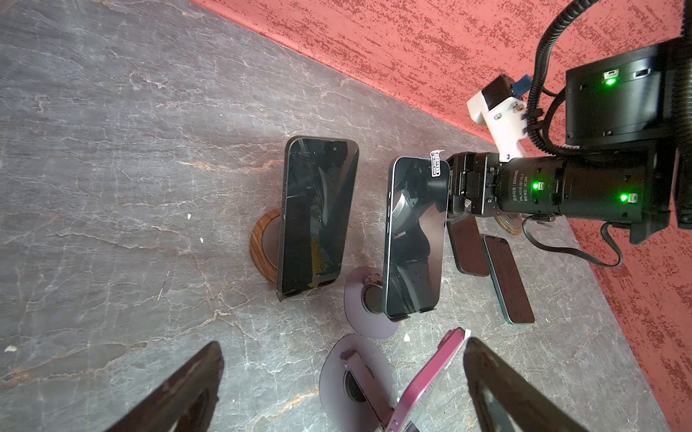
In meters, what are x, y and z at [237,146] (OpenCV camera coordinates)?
(-0.142, -0.086, 0.327)

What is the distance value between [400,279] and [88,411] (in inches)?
10.18

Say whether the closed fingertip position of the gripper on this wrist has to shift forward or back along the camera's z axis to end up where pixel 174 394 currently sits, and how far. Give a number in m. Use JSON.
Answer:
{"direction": "back", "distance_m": 0.025}

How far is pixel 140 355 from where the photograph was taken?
0.20 metres

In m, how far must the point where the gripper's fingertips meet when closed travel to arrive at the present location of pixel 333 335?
0.20

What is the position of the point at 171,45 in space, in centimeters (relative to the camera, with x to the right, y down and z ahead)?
(-25.0, -23.0, 35.4)

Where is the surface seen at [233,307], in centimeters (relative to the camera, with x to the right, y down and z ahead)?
(-11.0, 8.7, 24.3)

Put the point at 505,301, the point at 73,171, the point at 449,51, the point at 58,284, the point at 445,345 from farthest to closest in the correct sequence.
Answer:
1. the point at 449,51
2. the point at 505,301
3. the point at 73,171
4. the point at 58,284
5. the point at 445,345

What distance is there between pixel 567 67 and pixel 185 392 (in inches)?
31.43

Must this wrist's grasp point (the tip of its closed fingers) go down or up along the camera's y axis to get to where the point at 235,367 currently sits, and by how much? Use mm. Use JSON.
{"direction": "down", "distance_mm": 80}

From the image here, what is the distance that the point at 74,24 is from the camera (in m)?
0.30

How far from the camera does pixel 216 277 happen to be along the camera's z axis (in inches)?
9.80

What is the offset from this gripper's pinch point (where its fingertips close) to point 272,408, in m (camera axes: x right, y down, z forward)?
(-0.064, 0.115, 0.128)

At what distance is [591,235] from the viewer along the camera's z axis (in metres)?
0.67

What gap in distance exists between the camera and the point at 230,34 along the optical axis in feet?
1.37

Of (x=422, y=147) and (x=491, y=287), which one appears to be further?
(x=422, y=147)

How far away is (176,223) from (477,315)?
42.6 cm

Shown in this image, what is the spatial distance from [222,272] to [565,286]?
2.190 feet

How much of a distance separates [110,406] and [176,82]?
34.0 cm

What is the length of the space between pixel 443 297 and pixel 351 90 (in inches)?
15.83

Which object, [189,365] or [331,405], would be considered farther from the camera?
[331,405]

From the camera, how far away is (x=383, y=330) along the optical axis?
0.985ft

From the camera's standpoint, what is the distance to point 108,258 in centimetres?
21.9

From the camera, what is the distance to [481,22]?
0.46 metres

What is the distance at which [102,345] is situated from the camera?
19.4 cm

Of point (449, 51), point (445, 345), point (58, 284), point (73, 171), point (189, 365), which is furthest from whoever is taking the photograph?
point (449, 51)

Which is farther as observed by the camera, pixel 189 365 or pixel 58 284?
pixel 58 284
